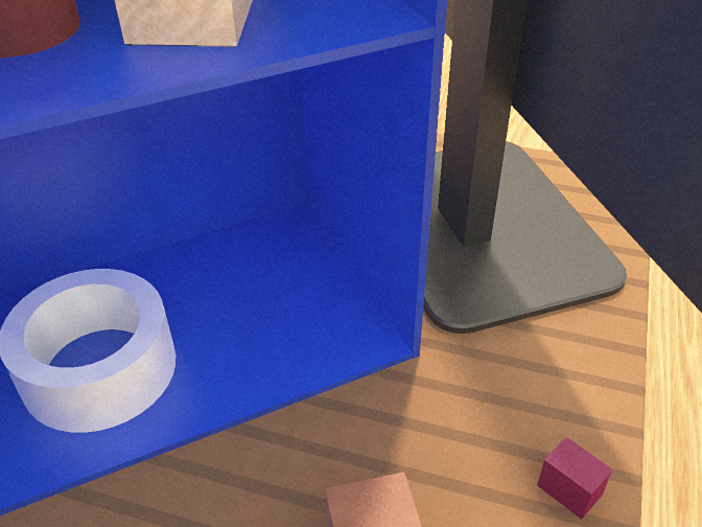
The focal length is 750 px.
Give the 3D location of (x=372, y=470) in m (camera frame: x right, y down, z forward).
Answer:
(0.014, 0.133, 0.486)

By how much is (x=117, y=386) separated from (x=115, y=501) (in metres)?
0.071

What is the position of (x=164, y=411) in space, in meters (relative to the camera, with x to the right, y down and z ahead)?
(-0.127, 0.101, 0.515)

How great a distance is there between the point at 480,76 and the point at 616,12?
0.428 feet

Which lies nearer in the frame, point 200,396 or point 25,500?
point 25,500

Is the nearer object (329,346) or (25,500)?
(25,500)

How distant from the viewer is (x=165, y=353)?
519mm

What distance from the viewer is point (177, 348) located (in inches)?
21.87

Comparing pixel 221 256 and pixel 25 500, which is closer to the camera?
pixel 25 500

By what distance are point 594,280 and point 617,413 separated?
0.121 metres

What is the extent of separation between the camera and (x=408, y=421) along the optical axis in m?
0.513

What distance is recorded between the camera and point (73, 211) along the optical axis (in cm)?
58.1

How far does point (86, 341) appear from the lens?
0.562m

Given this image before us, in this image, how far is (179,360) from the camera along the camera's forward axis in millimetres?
547

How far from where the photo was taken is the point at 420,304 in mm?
516

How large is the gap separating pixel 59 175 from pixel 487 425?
0.356 m

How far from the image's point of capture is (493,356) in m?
0.554
